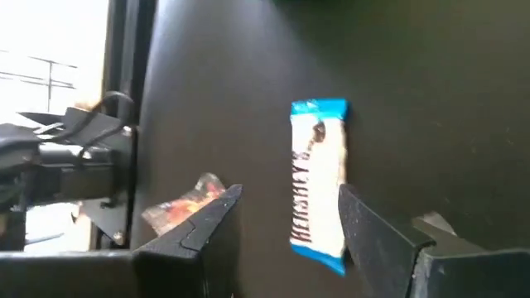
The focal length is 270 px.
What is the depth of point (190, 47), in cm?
23.2
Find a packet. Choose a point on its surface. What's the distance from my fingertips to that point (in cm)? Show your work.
Where the fingertips would meet: pixel (296, 194), depth ≈ 10.9 cm
Packet: pixel (317, 114), depth ≈ 15.4 cm
Ahead = object depth - fingertip depth = 15.4 - 10.9 = 4.5 cm
Right of the fingertips ≈ 1.6 cm
Down from the fingertips ≈ -3.8 cm
Straight-line distance = √(ahead² + right² + down²) = √(4.5² + 1.6² + (-3.8)²) = 6.1 cm
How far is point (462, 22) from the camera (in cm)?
11.7
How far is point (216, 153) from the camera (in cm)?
21.2
